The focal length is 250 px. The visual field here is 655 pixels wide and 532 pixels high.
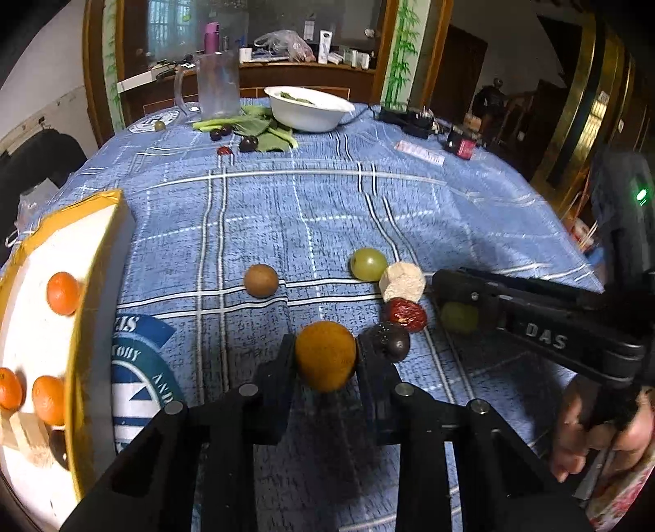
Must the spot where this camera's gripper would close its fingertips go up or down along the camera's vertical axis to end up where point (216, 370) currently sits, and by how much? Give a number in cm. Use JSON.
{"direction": "down", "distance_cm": 2.0}

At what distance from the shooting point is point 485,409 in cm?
6.1

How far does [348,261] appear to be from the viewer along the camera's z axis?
191 mm

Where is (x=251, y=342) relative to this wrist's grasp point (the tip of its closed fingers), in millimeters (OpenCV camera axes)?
(-44, 5, 12)

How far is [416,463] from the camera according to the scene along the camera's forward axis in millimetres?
46

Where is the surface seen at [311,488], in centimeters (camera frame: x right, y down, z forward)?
(-0.7, 10.6, 9.2)

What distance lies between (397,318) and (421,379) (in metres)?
0.041

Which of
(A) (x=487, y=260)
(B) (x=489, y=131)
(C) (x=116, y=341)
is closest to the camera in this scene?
(C) (x=116, y=341)

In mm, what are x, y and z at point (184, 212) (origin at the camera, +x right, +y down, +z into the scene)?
(-135, -60, 207)

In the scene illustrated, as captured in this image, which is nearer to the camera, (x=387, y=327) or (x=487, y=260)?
(x=387, y=327)

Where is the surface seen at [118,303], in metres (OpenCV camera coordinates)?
(-0.157, 0.021, 0.142)

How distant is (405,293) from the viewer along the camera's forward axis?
155 millimetres

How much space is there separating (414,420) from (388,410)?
0.011m

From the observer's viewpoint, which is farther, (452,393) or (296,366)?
(452,393)

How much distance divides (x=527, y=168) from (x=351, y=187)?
3.150 m

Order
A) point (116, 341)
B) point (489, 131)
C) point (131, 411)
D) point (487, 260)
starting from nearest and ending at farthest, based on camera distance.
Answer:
point (131, 411), point (116, 341), point (487, 260), point (489, 131)

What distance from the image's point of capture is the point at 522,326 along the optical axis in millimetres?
80

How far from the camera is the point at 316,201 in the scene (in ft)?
0.769

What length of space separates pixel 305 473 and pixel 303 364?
6.2cm

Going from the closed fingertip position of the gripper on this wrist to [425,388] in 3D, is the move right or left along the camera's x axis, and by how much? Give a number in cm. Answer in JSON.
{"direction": "right", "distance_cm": 6.1}

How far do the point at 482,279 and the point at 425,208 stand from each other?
0.140 metres

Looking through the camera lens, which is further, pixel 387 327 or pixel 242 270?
pixel 242 270

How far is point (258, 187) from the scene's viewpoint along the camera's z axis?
238mm

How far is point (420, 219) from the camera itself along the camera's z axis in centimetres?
22.8

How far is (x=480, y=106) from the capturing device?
2.321 meters

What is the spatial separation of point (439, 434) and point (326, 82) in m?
1.174

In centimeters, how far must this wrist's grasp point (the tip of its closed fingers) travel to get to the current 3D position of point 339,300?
4.3
